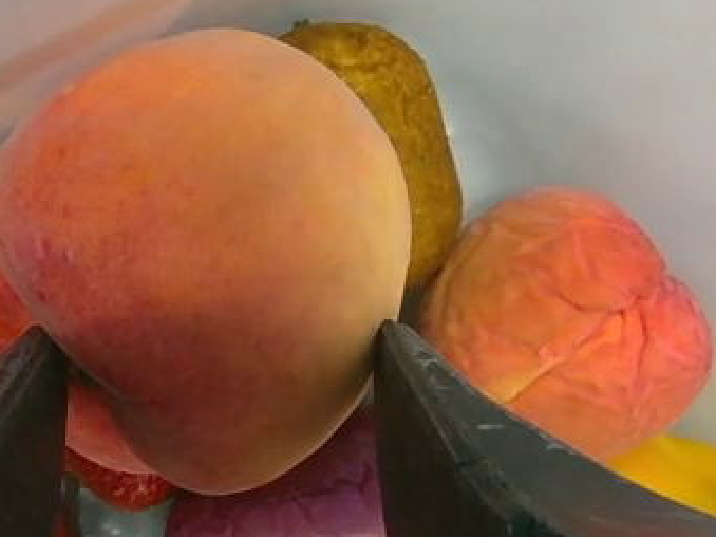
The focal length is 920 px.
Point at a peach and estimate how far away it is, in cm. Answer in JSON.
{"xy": [562, 320], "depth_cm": 18.6}
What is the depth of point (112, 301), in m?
0.122
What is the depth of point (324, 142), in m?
0.127
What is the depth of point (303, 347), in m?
0.126
